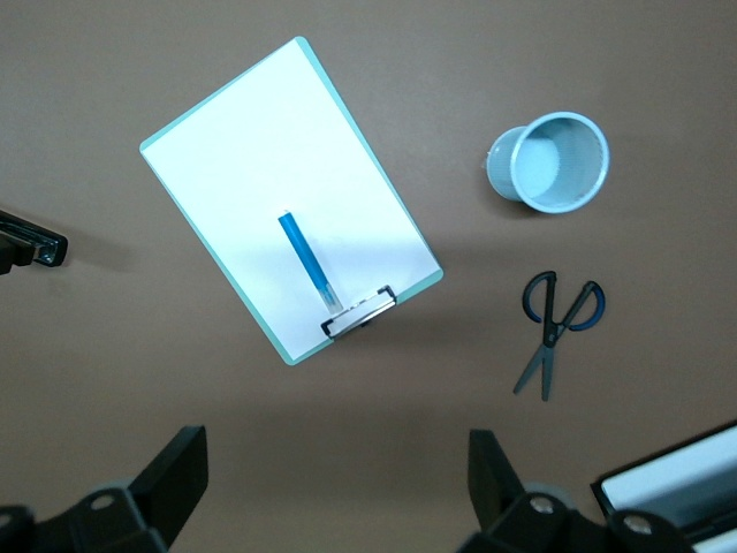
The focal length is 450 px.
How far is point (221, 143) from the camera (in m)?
0.496
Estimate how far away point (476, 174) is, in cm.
50.2
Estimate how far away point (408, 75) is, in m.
0.481
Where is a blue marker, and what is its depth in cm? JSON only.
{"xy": [288, 221], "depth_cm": 50.0}
